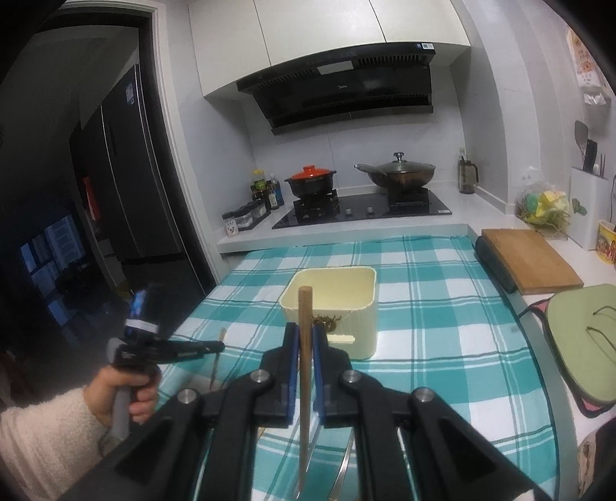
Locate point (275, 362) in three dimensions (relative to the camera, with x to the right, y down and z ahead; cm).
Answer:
(-1.2, 4.0, 9.4)

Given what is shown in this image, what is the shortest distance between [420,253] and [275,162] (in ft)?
3.394

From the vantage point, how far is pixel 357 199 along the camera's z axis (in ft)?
3.763

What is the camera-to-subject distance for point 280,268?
0.794 m

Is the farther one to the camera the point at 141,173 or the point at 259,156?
the point at 259,156

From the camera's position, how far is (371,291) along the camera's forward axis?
0.440 m

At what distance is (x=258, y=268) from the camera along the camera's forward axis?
2.729 ft

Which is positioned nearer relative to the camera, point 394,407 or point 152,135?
point 394,407

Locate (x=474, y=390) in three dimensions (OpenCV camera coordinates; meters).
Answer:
(0.274, 0.198, 0.268)

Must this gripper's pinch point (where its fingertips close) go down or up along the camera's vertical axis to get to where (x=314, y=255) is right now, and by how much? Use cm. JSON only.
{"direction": "up", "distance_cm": 7.6}

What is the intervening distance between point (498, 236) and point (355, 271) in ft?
1.527

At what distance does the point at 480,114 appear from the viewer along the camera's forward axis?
65.8 centimetres

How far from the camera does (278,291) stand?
671 millimetres

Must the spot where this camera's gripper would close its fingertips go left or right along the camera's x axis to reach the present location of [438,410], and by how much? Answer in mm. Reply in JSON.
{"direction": "right", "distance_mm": 43}

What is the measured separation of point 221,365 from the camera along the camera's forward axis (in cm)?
45.3

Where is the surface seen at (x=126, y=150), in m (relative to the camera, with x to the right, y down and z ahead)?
(-0.902, -0.595, 0.845)

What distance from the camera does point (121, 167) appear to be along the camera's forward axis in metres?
0.909

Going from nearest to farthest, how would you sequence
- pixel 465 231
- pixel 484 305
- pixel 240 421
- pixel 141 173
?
1. pixel 240 421
2. pixel 484 305
3. pixel 465 231
4. pixel 141 173

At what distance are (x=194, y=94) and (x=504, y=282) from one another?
135.4 cm

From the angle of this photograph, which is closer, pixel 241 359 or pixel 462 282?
pixel 241 359

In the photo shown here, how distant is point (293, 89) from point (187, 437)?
1.253 metres

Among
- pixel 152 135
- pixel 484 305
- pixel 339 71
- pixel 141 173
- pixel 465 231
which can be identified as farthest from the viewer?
pixel 141 173

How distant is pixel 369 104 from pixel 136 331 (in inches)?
49.47

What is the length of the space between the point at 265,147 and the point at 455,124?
1.129 meters

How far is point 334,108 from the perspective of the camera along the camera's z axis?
999 millimetres

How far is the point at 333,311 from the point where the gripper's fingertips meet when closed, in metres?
0.235

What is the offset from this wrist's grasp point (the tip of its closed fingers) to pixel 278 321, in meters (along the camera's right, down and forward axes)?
(-0.061, 0.095, 0.422)
